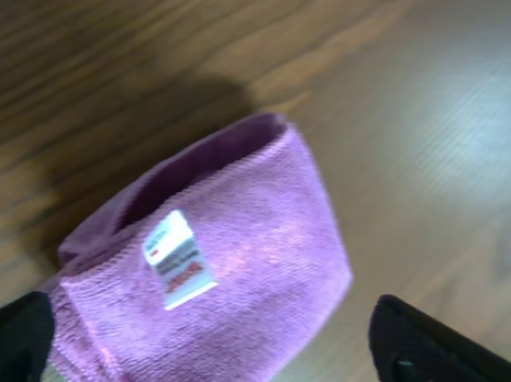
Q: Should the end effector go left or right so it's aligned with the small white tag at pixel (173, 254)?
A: Left, as far as I can tell.
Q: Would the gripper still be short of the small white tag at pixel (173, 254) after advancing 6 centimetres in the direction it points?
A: no
